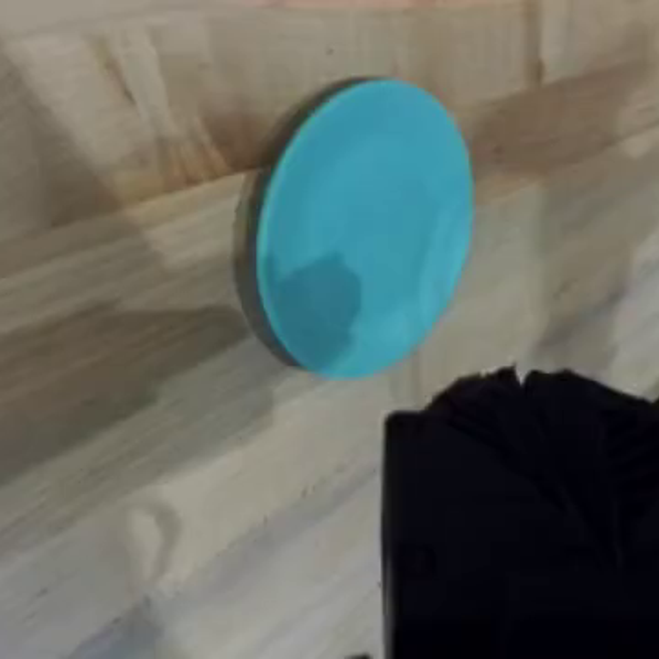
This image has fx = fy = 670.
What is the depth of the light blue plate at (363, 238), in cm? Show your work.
True size ≈ 11.3 cm
Edge pixels: (314, 370), (414, 86)
Size in pixels = sqrt((414 - 314)^2 + (370 - 86)^2) = 301 px
Depth = focal length * true size / size in pixels = 670 * 11.3 / 301 = 25.2 cm
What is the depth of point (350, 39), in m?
0.231
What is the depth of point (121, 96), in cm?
18.2
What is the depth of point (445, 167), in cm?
27.5
